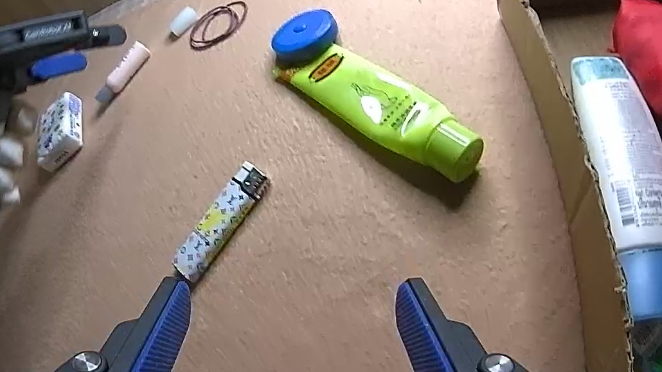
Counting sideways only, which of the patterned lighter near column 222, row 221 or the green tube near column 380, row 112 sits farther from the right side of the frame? the patterned lighter
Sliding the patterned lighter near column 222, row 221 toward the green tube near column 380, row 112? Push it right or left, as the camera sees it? right
